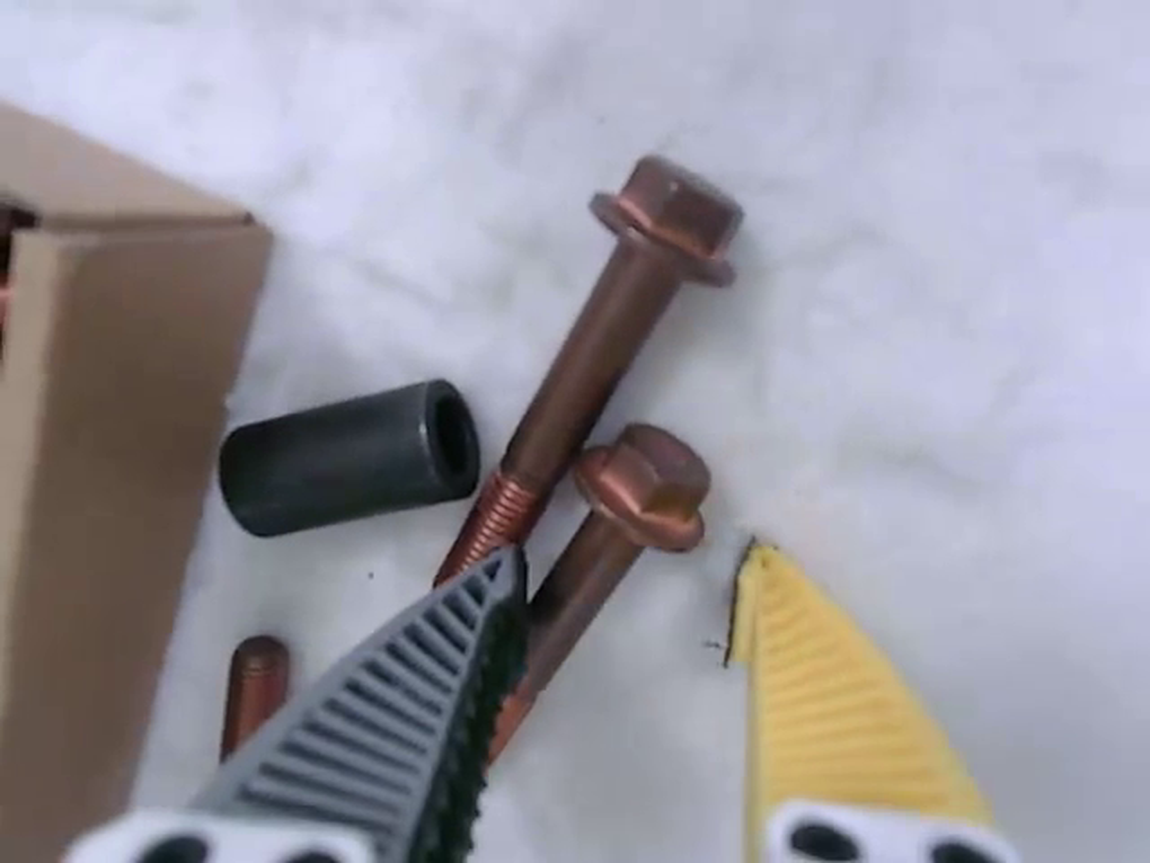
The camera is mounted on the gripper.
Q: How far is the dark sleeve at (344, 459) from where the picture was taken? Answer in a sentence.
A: The range from the camera to the dark sleeve at (344, 459) is 0.121 m.
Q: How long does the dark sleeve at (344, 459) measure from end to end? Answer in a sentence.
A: The estimate for the length of the dark sleeve at (344, 459) is 0.041 m.
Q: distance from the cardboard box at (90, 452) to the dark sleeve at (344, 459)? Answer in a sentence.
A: The distance of the cardboard box at (90, 452) from the dark sleeve at (344, 459) is about 0.032 m.
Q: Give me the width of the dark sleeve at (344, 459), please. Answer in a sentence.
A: For the dark sleeve at (344, 459), the width is 0.019 m.
